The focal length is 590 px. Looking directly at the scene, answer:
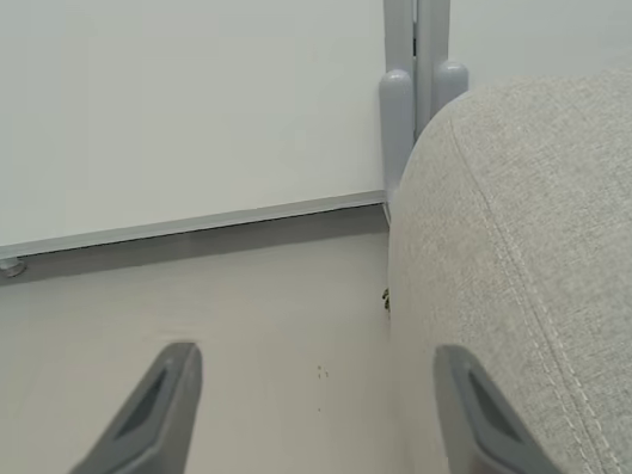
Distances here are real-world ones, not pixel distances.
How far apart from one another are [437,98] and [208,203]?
0.322m

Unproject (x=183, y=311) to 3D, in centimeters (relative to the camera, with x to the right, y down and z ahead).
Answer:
(-17.7, 9.9, 77.5)

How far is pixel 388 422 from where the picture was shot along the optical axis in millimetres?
597

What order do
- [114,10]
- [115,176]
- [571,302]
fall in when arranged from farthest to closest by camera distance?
[115,176] → [114,10] → [571,302]

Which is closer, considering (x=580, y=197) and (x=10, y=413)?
(x=580, y=197)

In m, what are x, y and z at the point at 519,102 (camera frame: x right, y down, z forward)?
(0.125, -0.082, 0.381)

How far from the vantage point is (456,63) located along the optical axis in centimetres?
72.1

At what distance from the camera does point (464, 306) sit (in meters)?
0.297

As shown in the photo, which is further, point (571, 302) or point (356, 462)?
point (356, 462)

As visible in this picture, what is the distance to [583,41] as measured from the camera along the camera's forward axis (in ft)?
2.362

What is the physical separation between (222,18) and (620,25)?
0.453m

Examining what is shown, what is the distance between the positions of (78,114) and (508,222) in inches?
22.95

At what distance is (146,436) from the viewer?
0.273 ft

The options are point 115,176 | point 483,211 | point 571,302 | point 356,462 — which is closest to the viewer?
point 571,302

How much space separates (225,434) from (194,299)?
0.769ft

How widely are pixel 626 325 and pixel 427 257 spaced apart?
146mm

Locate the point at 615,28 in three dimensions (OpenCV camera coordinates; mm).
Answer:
(344, -238, 714)

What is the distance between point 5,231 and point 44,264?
0.375 feet

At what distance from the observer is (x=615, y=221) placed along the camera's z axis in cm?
26.6

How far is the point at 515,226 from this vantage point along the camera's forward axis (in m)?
0.297

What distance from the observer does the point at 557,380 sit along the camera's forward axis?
0.226 metres

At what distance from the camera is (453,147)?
0.388 m
